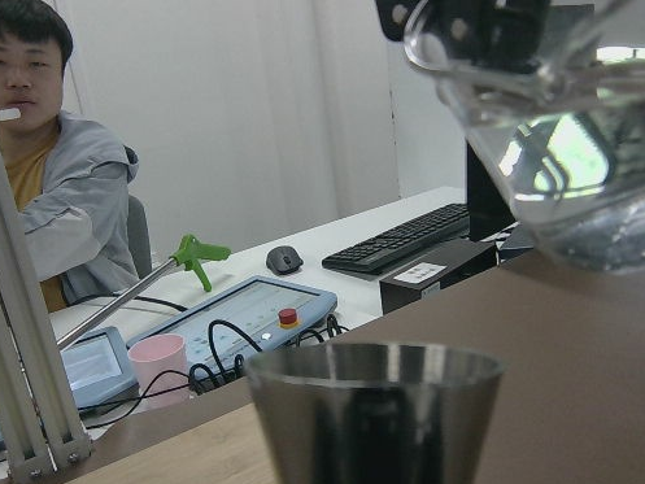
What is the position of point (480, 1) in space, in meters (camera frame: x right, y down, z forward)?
(0.034, -0.051, 0.129)

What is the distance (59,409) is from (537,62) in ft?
1.711

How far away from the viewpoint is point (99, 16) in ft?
7.543

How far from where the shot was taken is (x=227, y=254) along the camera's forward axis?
126.2 cm

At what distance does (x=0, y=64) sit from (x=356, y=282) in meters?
0.772

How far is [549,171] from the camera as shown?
0.423 feet

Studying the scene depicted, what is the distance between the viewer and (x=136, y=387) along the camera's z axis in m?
0.820

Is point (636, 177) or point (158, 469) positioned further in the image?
point (158, 469)

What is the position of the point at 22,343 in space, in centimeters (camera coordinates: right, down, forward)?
(-25.0, 8.5, 50.0)

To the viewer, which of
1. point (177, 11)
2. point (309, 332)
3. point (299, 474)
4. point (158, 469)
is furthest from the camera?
point (177, 11)

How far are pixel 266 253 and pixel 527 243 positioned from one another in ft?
1.891

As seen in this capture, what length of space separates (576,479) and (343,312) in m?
0.584

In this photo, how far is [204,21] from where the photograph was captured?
253.7 centimetres

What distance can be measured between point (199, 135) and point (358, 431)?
256.4 centimetres

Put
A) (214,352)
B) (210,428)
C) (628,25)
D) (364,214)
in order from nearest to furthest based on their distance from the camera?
(628,25) → (210,428) → (214,352) → (364,214)

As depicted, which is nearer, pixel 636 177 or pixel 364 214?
pixel 636 177

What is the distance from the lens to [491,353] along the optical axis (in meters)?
0.647

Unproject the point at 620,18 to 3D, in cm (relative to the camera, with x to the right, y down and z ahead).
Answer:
(5.7, -4.3, 11.7)

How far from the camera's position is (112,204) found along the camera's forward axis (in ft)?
3.978

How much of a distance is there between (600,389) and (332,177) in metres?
2.143

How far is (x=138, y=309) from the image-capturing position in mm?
1127

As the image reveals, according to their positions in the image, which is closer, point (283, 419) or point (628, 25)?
point (628, 25)

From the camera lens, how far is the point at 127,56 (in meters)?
2.383
